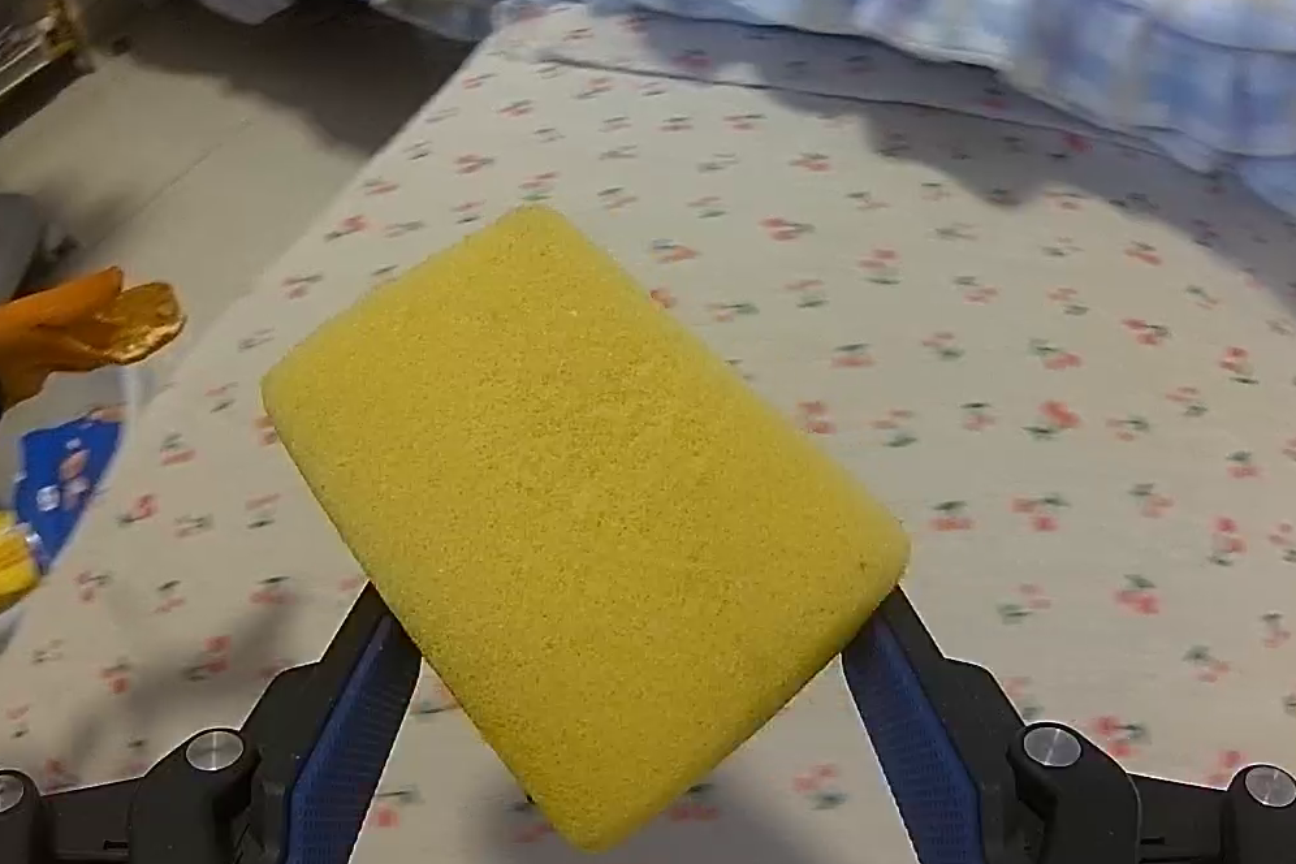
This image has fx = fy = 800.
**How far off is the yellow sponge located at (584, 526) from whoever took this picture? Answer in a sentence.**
In this image, the depth of the yellow sponge located at (584, 526) is roughly 101mm.

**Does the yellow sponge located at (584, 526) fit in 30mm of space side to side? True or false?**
False

